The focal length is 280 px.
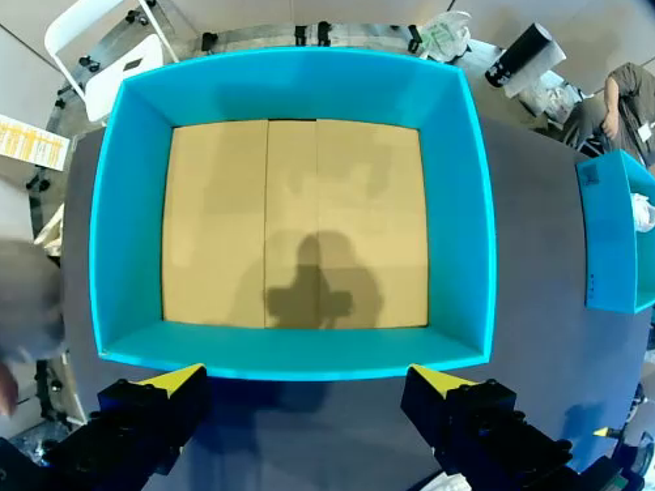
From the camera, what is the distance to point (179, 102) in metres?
0.275

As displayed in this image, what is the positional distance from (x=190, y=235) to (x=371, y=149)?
26.5cm

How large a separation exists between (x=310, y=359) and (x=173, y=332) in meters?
0.169

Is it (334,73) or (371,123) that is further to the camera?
(371,123)

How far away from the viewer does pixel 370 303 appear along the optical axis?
34.0cm

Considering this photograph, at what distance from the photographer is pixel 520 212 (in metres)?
0.374

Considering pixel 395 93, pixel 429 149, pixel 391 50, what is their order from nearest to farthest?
pixel 395 93 < pixel 429 149 < pixel 391 50

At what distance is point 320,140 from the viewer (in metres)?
0.349

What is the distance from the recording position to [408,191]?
1.161ft

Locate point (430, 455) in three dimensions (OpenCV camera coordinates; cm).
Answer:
(17.9, 33.9, 33.5)

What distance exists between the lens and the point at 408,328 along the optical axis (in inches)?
13.22

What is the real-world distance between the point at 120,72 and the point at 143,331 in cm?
113.9

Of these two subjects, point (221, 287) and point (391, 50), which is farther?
point (391, 50)

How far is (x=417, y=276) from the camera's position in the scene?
34.7cm

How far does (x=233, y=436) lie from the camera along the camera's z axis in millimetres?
316

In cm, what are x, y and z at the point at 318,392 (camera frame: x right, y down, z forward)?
(-1.0, 19.5, 33.1)

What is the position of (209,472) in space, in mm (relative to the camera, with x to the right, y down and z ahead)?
(-186, 367, 305)

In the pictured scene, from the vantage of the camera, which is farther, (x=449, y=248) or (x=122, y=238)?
(x=449, y=248)

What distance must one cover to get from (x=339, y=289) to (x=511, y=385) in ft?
1.180

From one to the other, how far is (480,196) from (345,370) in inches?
7.67

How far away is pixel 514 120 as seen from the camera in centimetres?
130.8

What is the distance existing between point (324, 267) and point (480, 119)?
361 millimetres

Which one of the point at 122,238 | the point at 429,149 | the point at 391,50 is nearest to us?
the point at 122,238
